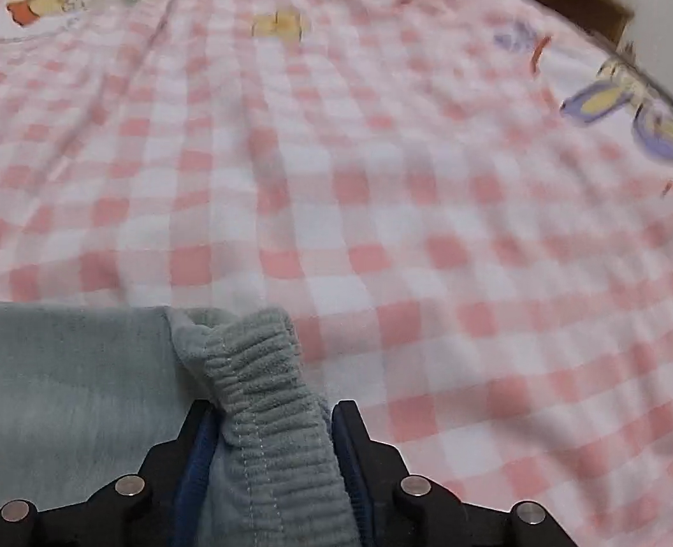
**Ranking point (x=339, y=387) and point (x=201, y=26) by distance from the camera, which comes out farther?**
point (x=201, y=26)

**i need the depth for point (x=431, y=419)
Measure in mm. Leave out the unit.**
124

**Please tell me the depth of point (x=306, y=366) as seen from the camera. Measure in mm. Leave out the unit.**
125

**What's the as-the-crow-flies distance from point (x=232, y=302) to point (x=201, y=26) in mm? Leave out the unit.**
264

